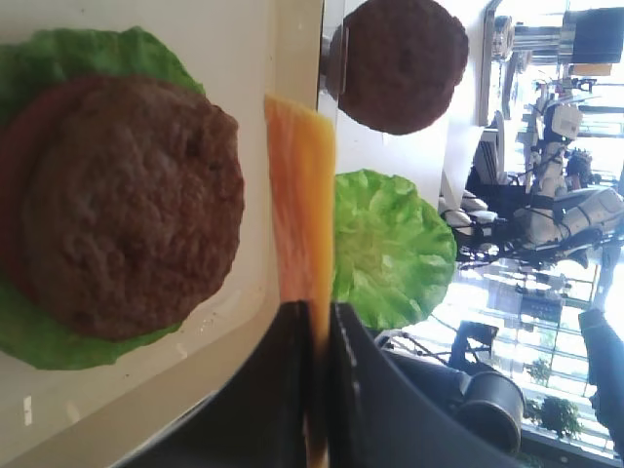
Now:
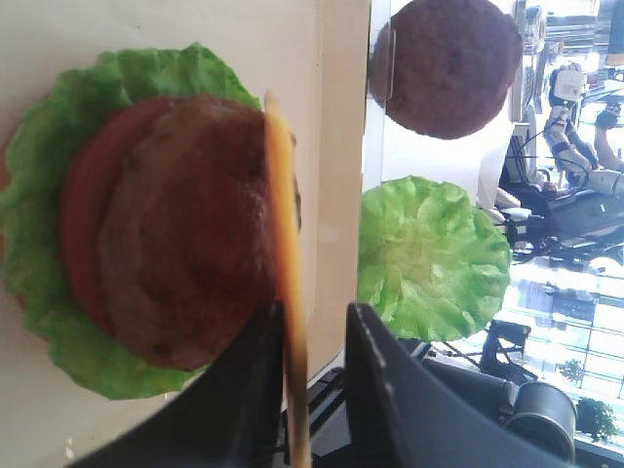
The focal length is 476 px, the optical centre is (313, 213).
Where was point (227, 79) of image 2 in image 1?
[170, 64]
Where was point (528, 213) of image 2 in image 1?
[494, 215]
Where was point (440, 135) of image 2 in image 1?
[391, 130]
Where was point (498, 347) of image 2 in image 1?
[467, 347]
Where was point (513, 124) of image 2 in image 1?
[481, 129]
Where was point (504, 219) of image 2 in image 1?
[471, 222]
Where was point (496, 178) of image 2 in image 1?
[463, 181]
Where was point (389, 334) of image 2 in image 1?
on the gripper
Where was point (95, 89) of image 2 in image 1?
[26, 64]
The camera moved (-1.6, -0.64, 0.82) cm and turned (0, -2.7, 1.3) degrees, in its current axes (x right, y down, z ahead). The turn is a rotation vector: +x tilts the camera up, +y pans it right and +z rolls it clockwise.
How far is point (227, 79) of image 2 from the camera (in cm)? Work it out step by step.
Same point in image 1: (170, 64)
Lens distortion: small
Corrected for the turn = (170, 64) rotated by (0, 2.7, -1.3) degrees = (191, 69)
Parallax in x = 191 - 227 = -36 px
Pixels from centre = 191 - 313 = -122 px
Depth = (focal length × move right - pixels from centre × move ahead) / parallax = (476 × (-1.6) - (-122) × 0.82) / (-36) = (-761.6 - (-100.04)) / (-36) = -661.56 / (-36) = 18.4 cm
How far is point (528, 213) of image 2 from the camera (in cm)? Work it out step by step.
Same point in image 1: (494, 215)
Lens distortion: small
Corrected for the turn = (494, 215) rotated by (0, 2.7, -1.3) degrees = (520, 211)
Parallax in x = 520 - 528 = -8 px, too small to triangulate
Depth by eye ≈ 148.8 cm
